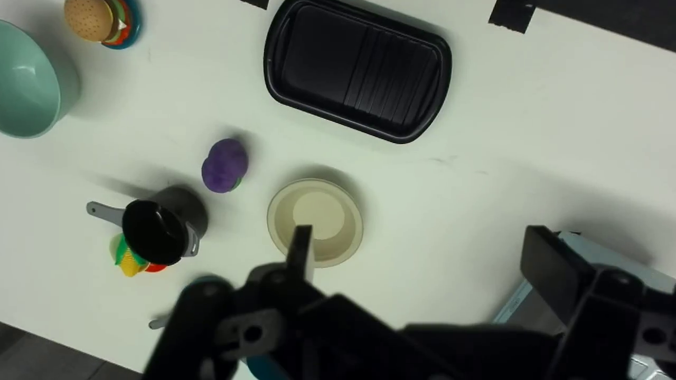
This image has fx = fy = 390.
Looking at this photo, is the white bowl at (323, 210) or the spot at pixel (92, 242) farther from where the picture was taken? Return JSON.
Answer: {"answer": "spot at pixel (92, 242)"}
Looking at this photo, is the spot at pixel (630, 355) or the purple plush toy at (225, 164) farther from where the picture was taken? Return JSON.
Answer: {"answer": "purple plush toy at (225, 164)"}
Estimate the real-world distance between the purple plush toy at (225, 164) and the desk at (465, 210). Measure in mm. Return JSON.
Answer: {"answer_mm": 375}
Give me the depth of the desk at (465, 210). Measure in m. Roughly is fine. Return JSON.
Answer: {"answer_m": 0.61}
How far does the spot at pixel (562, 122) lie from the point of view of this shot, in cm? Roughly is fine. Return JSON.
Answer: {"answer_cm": 54}
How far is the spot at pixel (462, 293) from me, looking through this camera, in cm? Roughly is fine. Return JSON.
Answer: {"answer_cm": 67}
